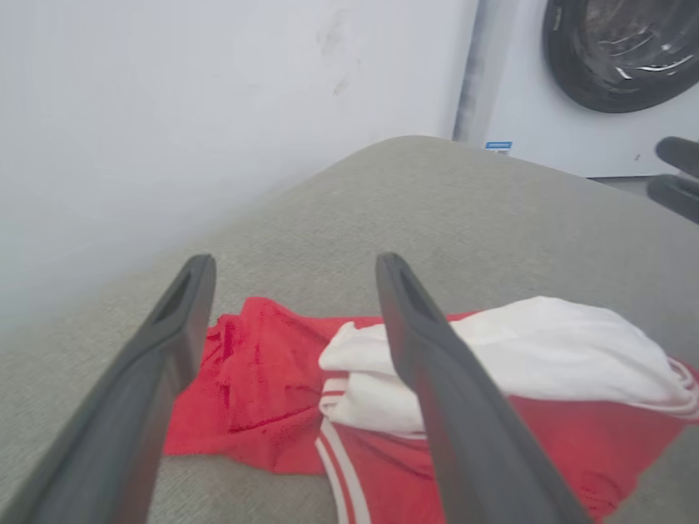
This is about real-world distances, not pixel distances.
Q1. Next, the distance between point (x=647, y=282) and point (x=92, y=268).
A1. That's roughly 59.7 centimeters.

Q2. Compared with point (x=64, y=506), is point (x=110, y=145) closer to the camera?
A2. No.

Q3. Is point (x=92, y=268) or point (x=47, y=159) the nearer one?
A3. Point (x=47, y=159), by the look of it.

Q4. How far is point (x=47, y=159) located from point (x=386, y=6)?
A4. approx 55.5 centimeters

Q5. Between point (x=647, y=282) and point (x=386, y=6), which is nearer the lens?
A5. Going with point (x=647, y=282).

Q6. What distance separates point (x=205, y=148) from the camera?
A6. It's about 53.0 centimeters away.

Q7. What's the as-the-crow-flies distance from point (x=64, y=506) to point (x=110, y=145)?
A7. ~48.5 centimeters

